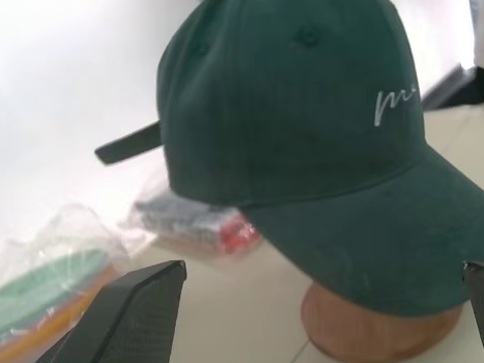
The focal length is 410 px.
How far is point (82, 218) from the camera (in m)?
0.585
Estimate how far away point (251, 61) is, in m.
0.198
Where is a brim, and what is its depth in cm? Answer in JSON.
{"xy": [389, 245], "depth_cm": 21.7}
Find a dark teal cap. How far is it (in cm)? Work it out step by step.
Location: (290, 110)
Endpoints: (281, 250), (406, 34)
Size in pixels = sqrt((406 - 281)^2 + (250 - 34)^2) = 250 px
True size ≈ 13.3 cm
Depth = focal length * true size / size in pixels = 410 * 13.3 / 250 = 21.8 cm
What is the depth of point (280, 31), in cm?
19.8
